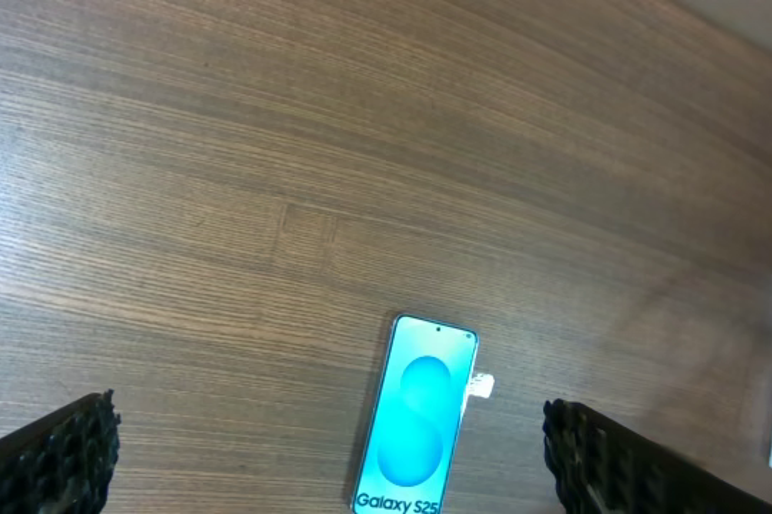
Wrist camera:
Looking at this frame, how far are the fingertips from the small white scrap at 481,384 in millimeters? Return JSON. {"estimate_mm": 296}
